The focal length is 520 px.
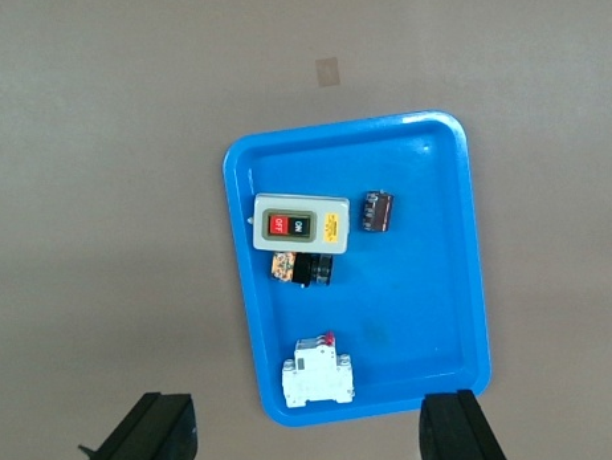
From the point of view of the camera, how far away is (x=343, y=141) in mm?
561

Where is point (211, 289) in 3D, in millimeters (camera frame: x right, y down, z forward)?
(-108, 68, 598)

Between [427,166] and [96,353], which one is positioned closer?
[427,166]

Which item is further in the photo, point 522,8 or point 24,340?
point 24,340

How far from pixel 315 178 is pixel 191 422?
392 millimetres

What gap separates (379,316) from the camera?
0.593 m

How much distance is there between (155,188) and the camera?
0.585 meters

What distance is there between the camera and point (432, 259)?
0.582 meters

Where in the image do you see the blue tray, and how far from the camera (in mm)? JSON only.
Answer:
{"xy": [462, 300], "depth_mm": 574}

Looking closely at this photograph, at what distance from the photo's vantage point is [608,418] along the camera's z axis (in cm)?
60.1

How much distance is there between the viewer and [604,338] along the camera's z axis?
587 mm

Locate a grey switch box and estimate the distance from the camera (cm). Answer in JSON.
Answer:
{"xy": [298, 224], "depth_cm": 53.0}

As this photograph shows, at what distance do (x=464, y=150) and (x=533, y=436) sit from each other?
362 mm

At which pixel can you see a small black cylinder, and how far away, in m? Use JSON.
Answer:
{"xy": [376, 210], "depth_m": 0.550}

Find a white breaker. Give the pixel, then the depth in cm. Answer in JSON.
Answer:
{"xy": [317, 374], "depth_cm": 56.7}

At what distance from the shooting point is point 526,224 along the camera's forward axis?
57.3cm

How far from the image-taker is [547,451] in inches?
24.01

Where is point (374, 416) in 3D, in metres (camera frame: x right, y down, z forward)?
(0.082, 0.224, 0.612)

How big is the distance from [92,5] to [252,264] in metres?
0.326

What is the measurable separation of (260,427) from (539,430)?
0.339 meters
